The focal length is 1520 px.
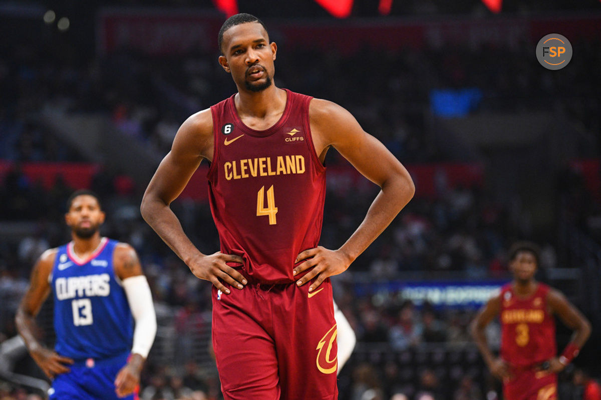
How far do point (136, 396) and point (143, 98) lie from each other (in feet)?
105

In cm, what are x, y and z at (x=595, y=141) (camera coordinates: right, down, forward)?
(811, -162, 4178)

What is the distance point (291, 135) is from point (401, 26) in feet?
150

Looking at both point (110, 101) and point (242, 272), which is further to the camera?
point (110, 101)

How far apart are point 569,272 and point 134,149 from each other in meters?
13.7

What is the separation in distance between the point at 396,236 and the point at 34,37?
17.1 meters

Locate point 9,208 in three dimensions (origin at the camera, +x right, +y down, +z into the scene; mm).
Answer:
(-6117, 184, 32000)

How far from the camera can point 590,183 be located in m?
40.2

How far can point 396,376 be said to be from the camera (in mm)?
24812

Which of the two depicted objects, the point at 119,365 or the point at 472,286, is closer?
the point at 119,365

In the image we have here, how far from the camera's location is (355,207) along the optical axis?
3594cm

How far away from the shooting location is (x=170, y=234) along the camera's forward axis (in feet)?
24.3

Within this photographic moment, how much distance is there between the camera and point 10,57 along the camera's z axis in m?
43.3

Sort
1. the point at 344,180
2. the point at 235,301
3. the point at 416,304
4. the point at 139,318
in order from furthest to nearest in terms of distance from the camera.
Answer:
the point at 344,180, the point at 416,304, the point at 139,318, the point at 235,301

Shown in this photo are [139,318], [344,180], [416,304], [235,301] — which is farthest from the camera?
[344,180]

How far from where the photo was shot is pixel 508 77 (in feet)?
153

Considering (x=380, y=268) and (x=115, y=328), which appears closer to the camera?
(x=115, y=328)

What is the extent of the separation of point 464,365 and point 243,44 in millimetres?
19291

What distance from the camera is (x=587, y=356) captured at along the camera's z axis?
28.3 metres

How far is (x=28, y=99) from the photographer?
1577 inches

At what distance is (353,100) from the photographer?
44.8 m

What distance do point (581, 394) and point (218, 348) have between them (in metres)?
16.8

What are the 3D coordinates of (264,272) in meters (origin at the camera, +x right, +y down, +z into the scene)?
(-0.16, 0.33, 6.86)
